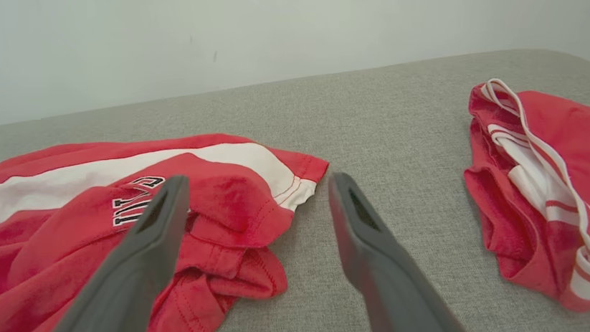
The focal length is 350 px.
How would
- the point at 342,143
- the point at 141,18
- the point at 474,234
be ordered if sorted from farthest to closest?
the point at 141,18
the point at 342,143
the point at 474,234

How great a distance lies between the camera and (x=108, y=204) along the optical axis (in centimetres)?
18.1

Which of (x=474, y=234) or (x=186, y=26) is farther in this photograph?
(x=186, y=26)

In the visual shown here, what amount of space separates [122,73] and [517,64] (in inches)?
23.43

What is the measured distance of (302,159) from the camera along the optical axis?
0.26 meters

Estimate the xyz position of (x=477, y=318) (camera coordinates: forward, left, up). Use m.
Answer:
(0.181, -0.092, -0.077)

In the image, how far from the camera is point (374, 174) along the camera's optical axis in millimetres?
265

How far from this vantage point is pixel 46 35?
56.5 cm

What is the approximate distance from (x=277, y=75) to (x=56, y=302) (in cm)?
51.9

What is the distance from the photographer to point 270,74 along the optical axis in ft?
2.04

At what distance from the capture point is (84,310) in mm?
61

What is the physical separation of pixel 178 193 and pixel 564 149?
0.24 m

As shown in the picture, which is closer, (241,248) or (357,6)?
(241,248)

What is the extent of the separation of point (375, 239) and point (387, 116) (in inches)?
10.32

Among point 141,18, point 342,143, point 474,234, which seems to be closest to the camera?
point 474,234

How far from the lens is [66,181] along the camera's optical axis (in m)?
0.24

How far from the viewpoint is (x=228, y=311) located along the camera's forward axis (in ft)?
0.63

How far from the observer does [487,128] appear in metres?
0.26

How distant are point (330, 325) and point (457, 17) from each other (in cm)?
56.1

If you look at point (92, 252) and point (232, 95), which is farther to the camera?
point (232, 95)

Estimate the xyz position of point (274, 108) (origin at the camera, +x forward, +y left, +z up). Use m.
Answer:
(0.375, 0.022, 0.061)

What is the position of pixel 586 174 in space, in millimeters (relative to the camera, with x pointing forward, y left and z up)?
(213, -169, -5)

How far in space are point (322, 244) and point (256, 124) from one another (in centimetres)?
16.6
